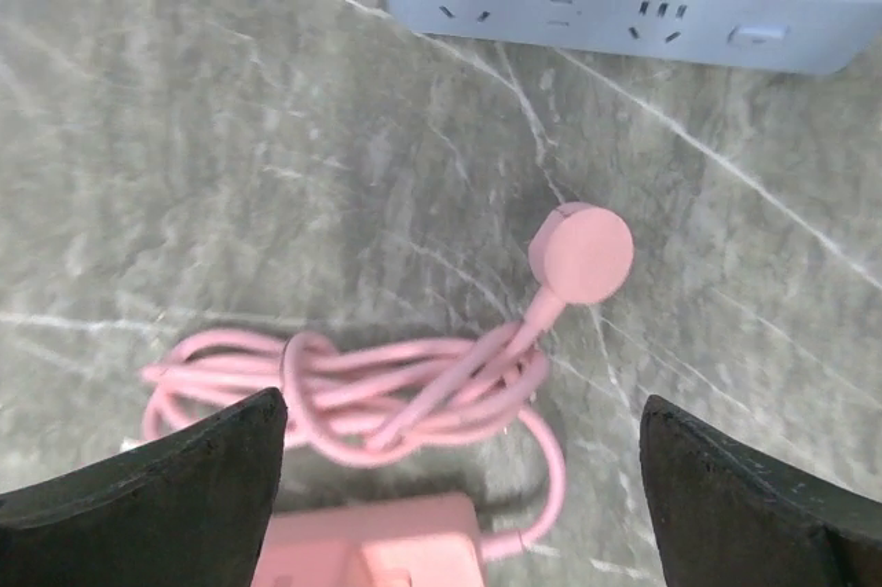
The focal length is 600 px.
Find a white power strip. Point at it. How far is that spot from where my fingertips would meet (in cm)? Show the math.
Where the fingertips would meet: pixel (462, 403), depth ≈ 14.9 cm
White power strip: pixel (778, 35), depth ≈ 21.2 cm
Forward = object depth − fingertip depth = 21.2 − 14.9 = 6.3 cm
Right of the fingertips ≈ 11.1 cm
Down from the fingertips ≈ -12.5 cm
Distance = √(forward² + right² + down²) = √(6.3² + 11.1² + (-12.5)²) = 17.9 cm
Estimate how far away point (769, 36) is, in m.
0.21
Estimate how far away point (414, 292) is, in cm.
25.8
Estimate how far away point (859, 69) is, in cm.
23.3
